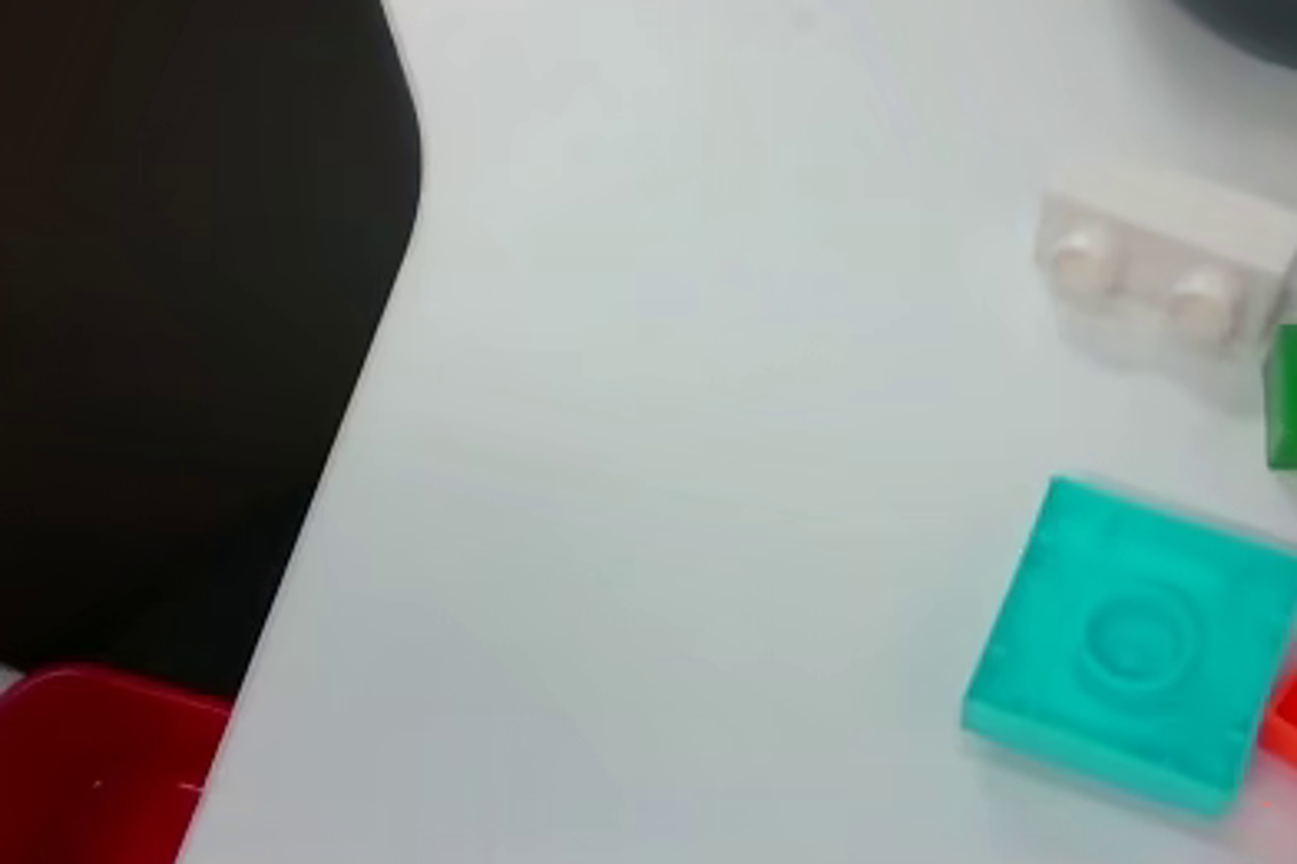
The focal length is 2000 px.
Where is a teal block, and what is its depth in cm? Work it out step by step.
Pixel: (1146, 620)
Edges: (1007, 602), (1267, 689)
Apparent size = sqrt((1267 - 1007)^2 + (689 - 602)^2) = 274 px
True size: about 3.0 cm
Depth = focal length * true size / apparent size = 2000 * 3.0 / 274 = 21.9 cm
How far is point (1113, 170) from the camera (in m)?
0.252
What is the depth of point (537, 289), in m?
0.268
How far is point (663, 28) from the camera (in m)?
0.285
